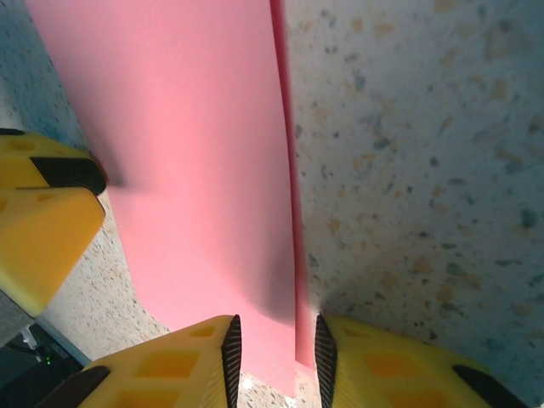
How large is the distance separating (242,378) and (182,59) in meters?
0.123

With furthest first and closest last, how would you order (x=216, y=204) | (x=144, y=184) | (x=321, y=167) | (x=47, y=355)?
(x=47, y=355) > (x=144, y=184) > (x=216, y=204) > (x=321, y=167)

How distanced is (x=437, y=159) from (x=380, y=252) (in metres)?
0.024

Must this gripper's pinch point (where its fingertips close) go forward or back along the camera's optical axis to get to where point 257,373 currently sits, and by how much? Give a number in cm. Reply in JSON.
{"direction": "forward", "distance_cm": 3.4}

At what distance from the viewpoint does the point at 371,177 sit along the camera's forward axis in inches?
2.59

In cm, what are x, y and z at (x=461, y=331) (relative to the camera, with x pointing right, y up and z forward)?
(3.9, -2.5, 6.8)

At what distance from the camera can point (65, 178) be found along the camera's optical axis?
13.0 cm

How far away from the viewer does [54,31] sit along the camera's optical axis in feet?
0.378

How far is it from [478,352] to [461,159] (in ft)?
0.135

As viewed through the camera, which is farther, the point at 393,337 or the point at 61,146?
the point at 61,146

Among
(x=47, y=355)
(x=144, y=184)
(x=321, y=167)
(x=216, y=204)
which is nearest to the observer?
(x=321, y=167)

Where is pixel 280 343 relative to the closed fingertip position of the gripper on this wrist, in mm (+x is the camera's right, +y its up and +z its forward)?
(1, -10, 16)

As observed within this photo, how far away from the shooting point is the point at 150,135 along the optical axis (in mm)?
106

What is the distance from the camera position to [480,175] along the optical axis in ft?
0.177

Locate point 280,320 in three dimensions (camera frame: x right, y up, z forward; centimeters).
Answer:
(0.2, -3.5, 10.4)

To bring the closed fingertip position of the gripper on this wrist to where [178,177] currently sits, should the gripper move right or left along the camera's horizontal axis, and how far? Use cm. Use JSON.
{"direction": "left", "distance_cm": 3.1}

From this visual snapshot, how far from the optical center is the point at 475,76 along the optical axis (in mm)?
49

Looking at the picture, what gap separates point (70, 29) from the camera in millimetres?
109

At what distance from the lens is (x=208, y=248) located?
0.112 meters

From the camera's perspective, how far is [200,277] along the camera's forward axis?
12.4 centimetres

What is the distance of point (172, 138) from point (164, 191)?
0.023 meters

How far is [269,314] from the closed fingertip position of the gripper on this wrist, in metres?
0.013

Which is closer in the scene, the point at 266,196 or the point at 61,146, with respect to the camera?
the point at 266,196

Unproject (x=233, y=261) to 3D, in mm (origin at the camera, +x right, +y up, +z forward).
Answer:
(-13, -17, 106)

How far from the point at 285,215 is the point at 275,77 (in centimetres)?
3.3

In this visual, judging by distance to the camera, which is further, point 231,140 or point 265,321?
point 265,321
